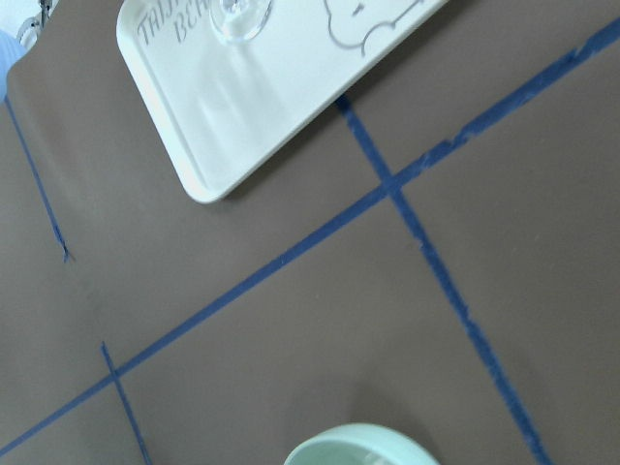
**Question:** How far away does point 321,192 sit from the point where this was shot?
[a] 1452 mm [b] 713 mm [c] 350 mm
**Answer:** c

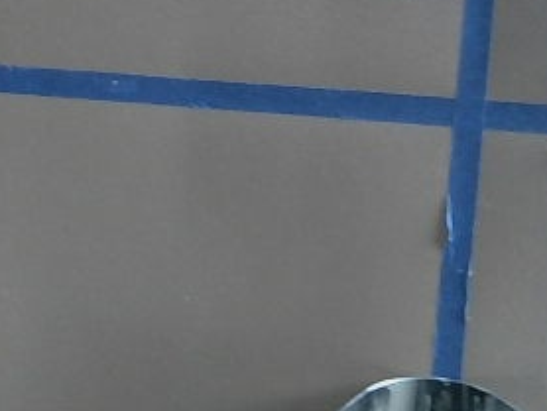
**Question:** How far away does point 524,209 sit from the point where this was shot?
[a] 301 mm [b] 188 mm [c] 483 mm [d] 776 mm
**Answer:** a

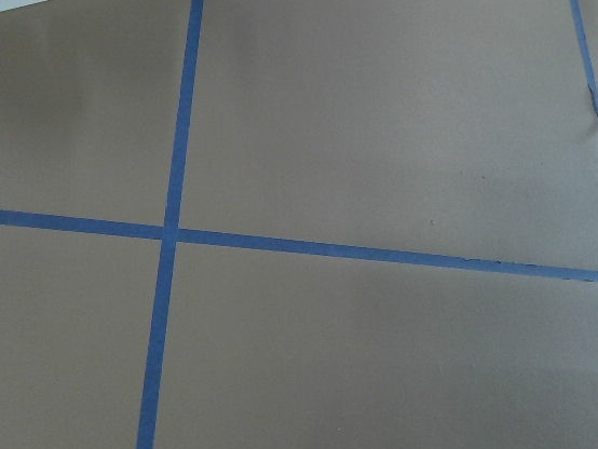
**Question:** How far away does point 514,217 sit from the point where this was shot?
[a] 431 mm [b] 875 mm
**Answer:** a

